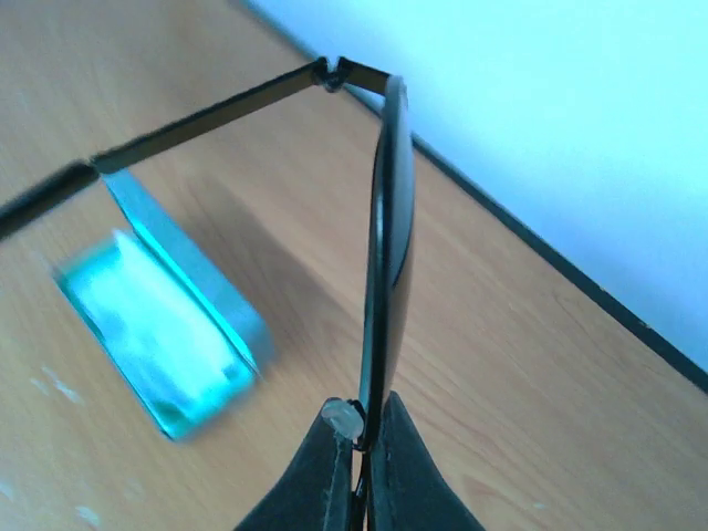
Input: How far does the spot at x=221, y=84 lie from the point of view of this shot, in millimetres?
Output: 466 mm
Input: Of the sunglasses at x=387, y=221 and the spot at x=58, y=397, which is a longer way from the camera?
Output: The spot at x=58, y=397
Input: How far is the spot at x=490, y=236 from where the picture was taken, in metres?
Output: 0.388 m
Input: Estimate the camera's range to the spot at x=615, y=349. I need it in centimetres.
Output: 33.8 cm
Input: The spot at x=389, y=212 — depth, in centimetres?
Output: 7.7 cm
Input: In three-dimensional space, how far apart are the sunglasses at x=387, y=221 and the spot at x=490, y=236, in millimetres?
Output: 332 mm
